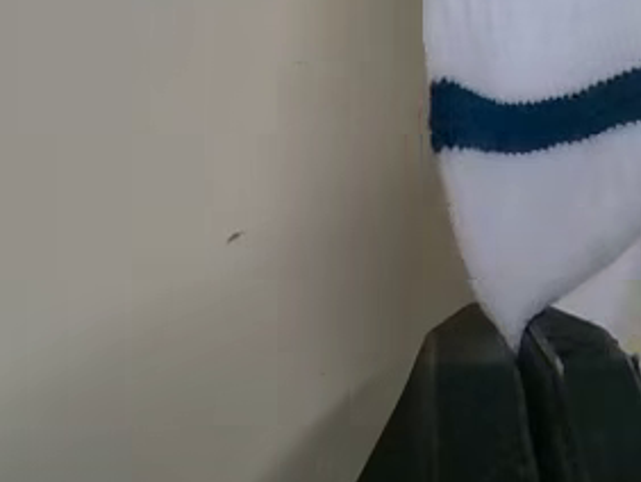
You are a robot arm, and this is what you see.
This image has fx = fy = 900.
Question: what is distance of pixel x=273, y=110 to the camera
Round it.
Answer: 14 cm

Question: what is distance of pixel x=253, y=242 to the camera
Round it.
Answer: 12 cm

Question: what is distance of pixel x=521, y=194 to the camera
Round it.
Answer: 9 cm

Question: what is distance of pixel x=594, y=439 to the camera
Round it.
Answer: 7 cm

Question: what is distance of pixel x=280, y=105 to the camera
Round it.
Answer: 14 cm

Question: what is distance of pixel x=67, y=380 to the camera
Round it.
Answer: 11 cm

